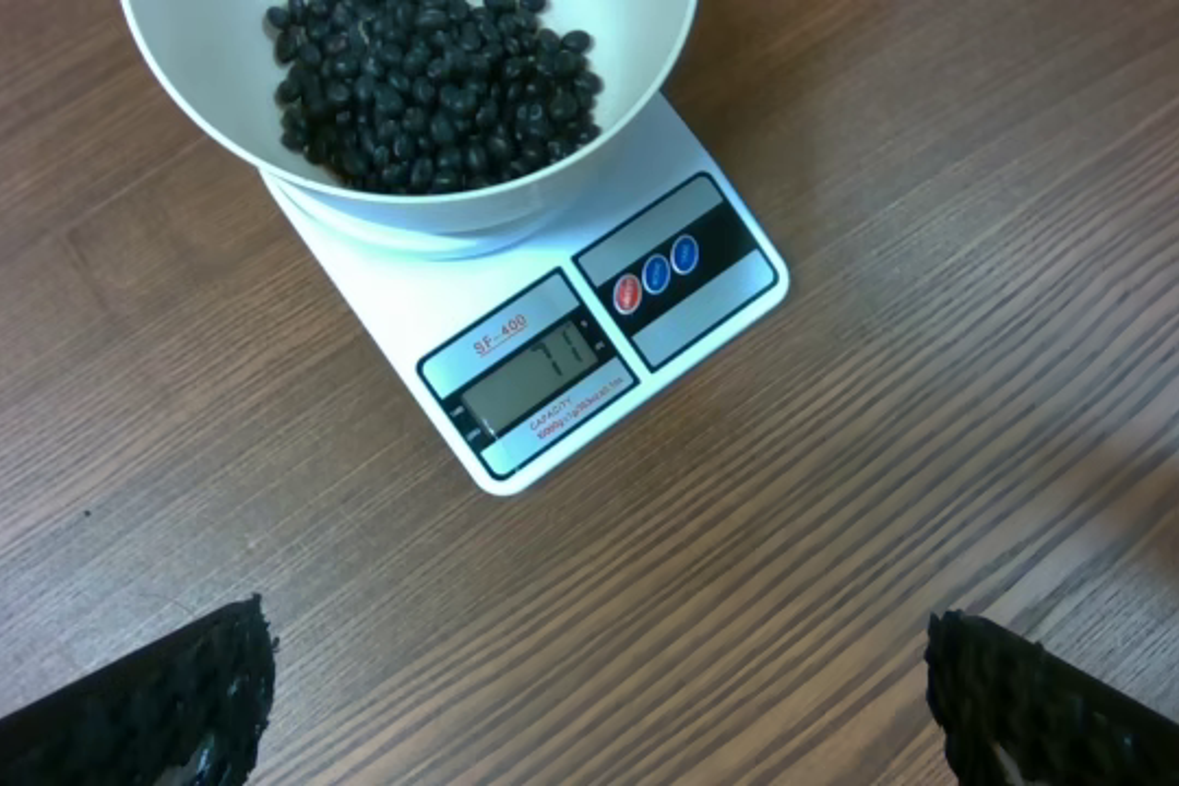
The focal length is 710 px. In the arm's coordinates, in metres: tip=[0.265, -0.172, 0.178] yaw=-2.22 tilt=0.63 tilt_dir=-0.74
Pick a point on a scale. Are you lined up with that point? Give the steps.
Scale: at (536, 335)
Spot straight below the gripper: (582, 561)
Gap right in the image ≈ -0.020 m
Gap up in the image ≈ 0.086 m
Image right, in the arm's axes = (cos(yaw), sin(yaw)) = (cos(-2.22), sin(-2.22)) = (-0.605, -0.797)
Image up, in the arm's axes = (-sin(yaw), cos(yaw)) = (0.797, -0.605)
Move = gap right · image right + gap up · image up = -0.020 · (-0.605, -0.797) + 0.086 · (0.797, -0.605) = (0.081, -0.036) m
New position = tip + move = (0.265, -0.172) + (0.081, -0.036) = (0.346, -0.208) m
Distance to move = √(0.081² + (-0.036)²) = 0.089 m
Lined up (within 0.02 m)? 0.089 ≥ 0.02, so no
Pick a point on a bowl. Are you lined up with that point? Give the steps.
Bowl: at (201, 36)
Spot straight below the gripper: (582, 561)
Gap right in the image ≈ -0.123 m
Gap up in the image ≈ 0.164 m
Image right, in the arm's axes = (cos(yaw), sin(yaw)) = (cos(-2.22), sin(-2.22)) = (-0.605, -0.797)
Image up, in the arm's axes = (-sin(yaw), cos(yaw)) = (0.797, -0.605)
Move = gap right · image right + gap up · image up = -0.123 · (-0.605, -0.797) + 0.164 · (0.797, -0.605) = (0.205, -0.001) m
New position = tip + move = (0.265, -0.172) + (0.205, -0.001) = (0.470, -0.173) m
Distance to move = √(0.205² + (-0.001)²) = 0.205 m
Lined up (within 0.02 m)? 0.205 ≥ 0.02, so no
